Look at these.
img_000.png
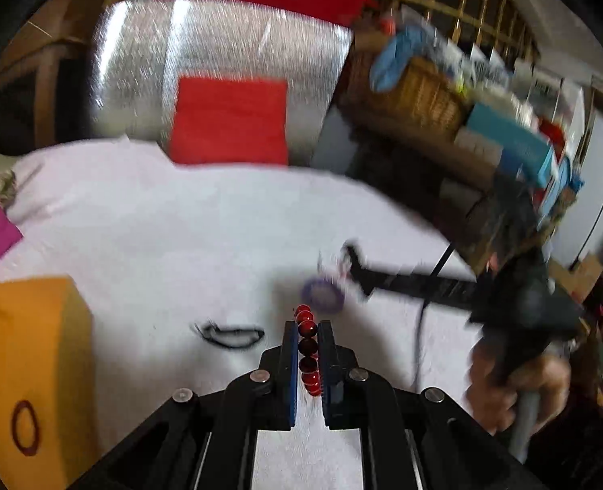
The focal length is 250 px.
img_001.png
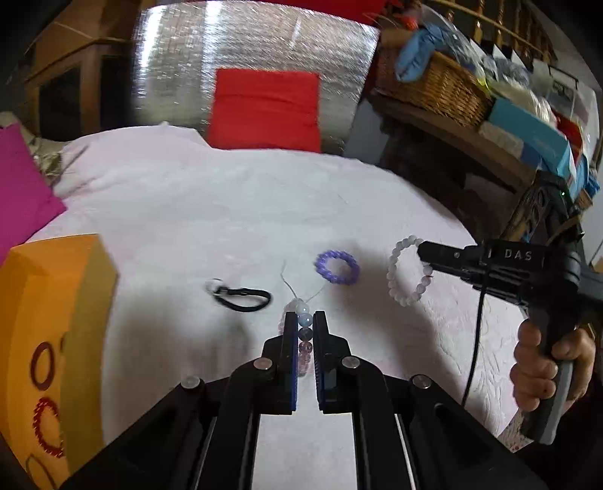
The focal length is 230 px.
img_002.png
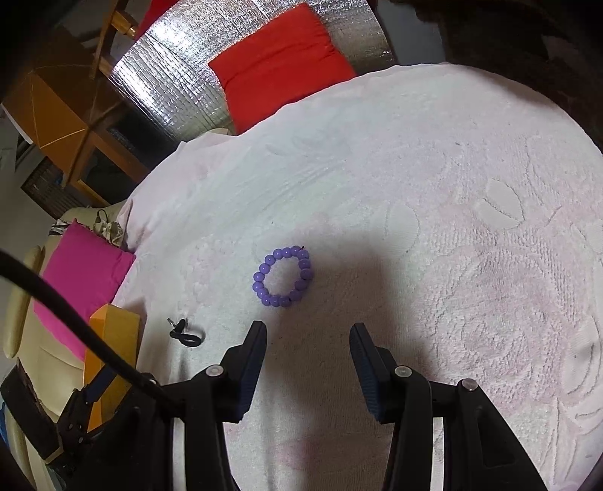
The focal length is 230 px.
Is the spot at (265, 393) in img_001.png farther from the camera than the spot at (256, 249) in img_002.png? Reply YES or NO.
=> NO
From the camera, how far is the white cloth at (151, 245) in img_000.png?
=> ~0.31 m
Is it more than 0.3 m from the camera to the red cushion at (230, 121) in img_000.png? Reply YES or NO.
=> YES
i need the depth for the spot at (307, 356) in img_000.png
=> ~0.11 m
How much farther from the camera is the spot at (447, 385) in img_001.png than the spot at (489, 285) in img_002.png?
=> 0.08 m
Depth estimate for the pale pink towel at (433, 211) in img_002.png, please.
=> ~0.16 m
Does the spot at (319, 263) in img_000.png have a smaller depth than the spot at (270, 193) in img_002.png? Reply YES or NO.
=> NO
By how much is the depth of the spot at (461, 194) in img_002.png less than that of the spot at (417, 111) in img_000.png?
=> 0.47 m
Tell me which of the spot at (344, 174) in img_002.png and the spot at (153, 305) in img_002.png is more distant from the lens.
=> the spot at (153, 305) in img_002.png
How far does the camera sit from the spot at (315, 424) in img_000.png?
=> ~0.18 m
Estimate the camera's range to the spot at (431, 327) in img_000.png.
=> ~0.32 m
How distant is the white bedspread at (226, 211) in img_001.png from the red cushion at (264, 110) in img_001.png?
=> ~0.56 m
